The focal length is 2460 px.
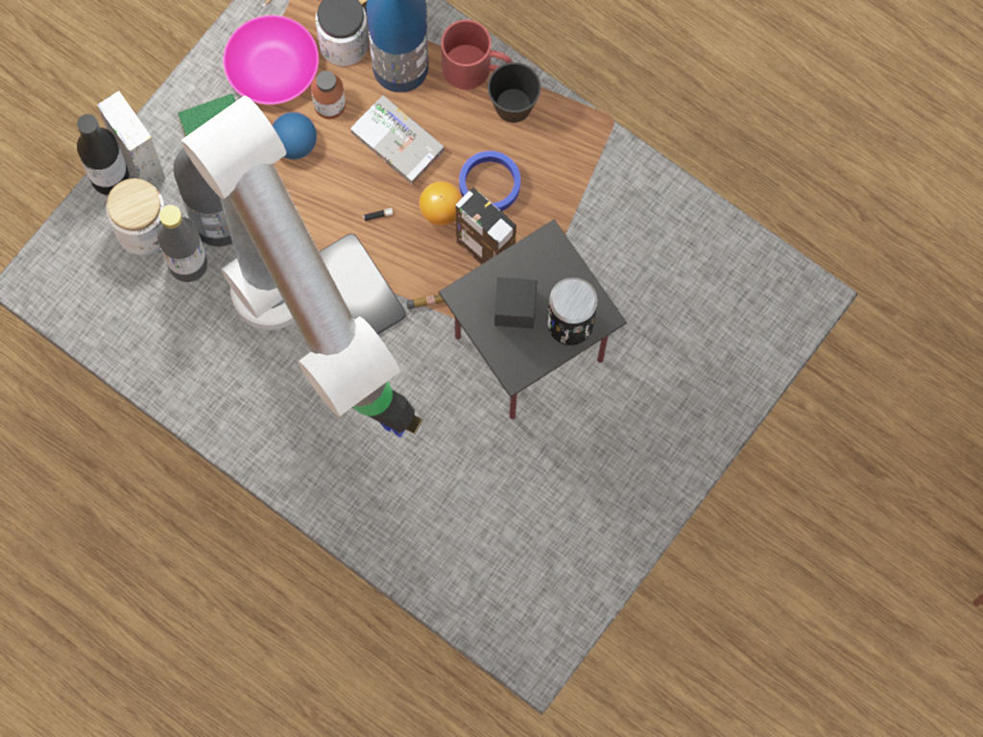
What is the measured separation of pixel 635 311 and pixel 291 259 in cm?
79.1

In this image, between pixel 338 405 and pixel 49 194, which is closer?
pixel 338 405

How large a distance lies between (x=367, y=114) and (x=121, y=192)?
0.407 m

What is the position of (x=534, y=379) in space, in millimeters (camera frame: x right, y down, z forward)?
(61, 16, 3480)

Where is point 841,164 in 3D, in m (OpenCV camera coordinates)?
(0.635, -0.370, 4.460)

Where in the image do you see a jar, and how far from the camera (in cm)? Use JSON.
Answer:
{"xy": [342, 31], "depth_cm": 372.3}

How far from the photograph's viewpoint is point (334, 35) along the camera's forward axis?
12.220ft

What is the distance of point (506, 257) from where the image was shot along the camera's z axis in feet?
11.571

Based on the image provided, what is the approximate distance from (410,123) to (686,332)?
53.5 cm

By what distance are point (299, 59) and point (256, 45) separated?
2.78 inches

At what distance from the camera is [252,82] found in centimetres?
382.4

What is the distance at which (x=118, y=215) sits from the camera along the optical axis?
3.640 metres

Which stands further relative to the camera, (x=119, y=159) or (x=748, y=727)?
(x=748, y=727)

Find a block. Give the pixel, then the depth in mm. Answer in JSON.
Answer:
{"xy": [515, 302], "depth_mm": 3451}

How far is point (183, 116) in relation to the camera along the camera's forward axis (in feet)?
12.412

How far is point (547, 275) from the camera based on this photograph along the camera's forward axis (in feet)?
11.549

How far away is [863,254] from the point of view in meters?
4.416

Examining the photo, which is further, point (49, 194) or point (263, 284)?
point (49, 194)

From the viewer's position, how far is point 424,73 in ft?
12.494
